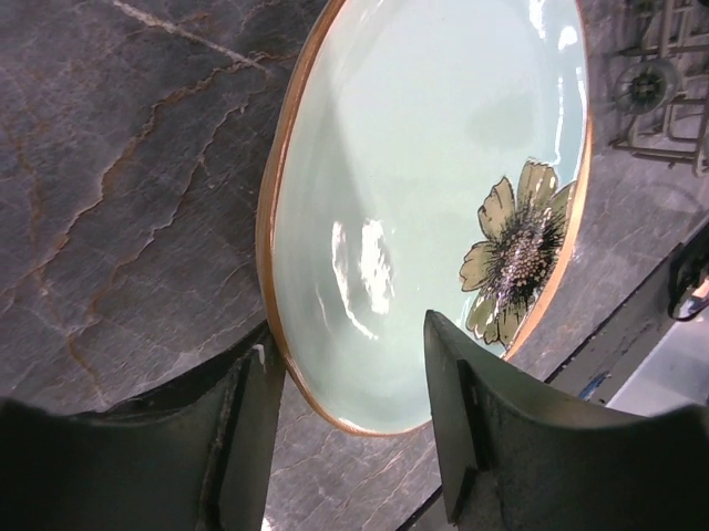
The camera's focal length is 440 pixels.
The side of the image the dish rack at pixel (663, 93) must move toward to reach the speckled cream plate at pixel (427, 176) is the left.
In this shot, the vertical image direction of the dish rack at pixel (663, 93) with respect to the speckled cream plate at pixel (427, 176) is up.
